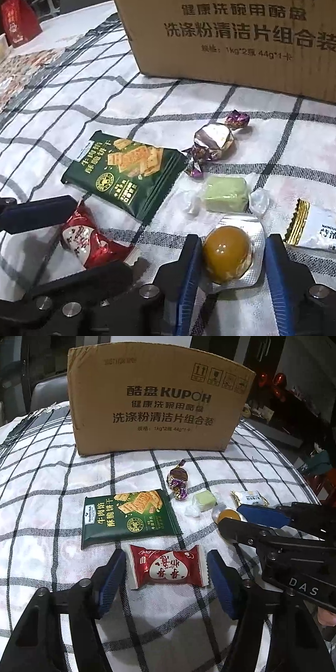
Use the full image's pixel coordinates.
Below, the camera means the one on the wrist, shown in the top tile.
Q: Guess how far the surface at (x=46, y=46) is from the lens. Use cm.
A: 56.8
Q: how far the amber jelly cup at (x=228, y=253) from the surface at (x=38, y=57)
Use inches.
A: 23.1
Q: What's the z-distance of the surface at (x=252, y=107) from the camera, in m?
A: 0.188
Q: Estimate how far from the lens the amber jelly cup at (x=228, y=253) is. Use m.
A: 0.111
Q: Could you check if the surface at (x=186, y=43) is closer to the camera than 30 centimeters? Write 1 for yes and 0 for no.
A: 1
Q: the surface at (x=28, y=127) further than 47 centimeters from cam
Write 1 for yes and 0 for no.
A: 0
